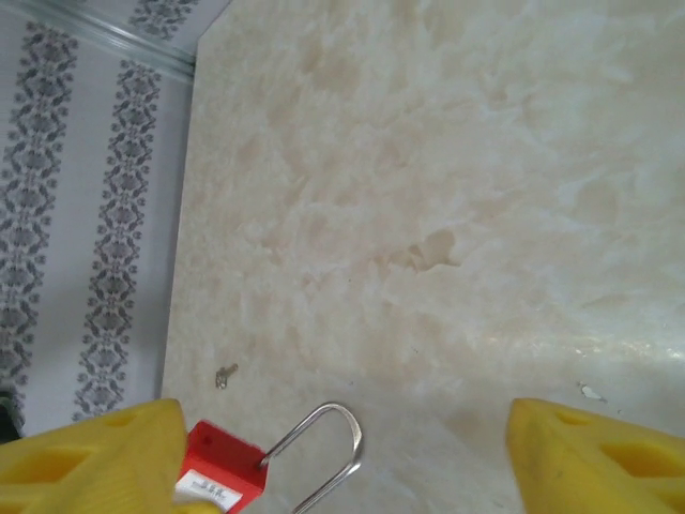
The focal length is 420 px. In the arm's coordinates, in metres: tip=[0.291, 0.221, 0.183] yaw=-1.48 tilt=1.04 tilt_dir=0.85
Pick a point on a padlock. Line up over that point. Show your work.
Padlock: pixel (225, 470)
Spot straight below the gripper: (615, 385)
Error right in the image ≈ -0.103 m
Error up in the image ≈ -0.032 m
Image right, in the arm's axes = (cos(yaw), sin(yaw)) = (cos(-1.48), sin(-1.48)) = (0.091, -0.996)
Image up, in the arm's axes = (-sin(yaw), cos(yaw)) = (0.996, 0.091)
Move = error right * image right + error up * image up = -0.103 * (0.091, -0.996) + (-0.032) * (0.996, 0.091) = (-0.041, 0.100) m
New position = tip + move = (0.291, 0.221) + (-0.041, 0.100) = (0.250, 0.321) m
Distance to move = sqrt((-0.041)^2 + 0.100^2) = 0.108 m
Lined up before moving (within 0.02 m)? 0.108 >= 0.02, so no
